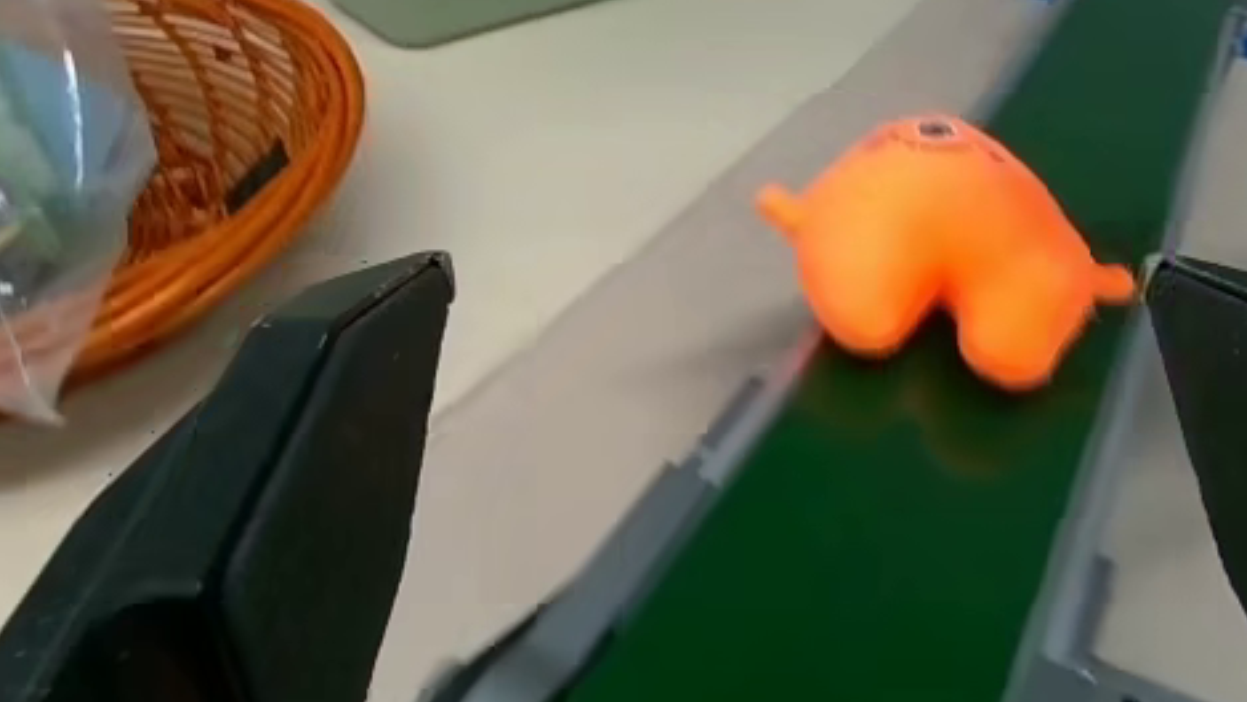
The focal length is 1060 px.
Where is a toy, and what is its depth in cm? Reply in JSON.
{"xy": [934, 251], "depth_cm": 30.1}
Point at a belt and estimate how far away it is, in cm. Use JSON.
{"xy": [894, 594], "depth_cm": 24.0}
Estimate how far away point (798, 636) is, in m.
0.228
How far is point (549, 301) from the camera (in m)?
0.416
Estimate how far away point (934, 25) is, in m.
0.711
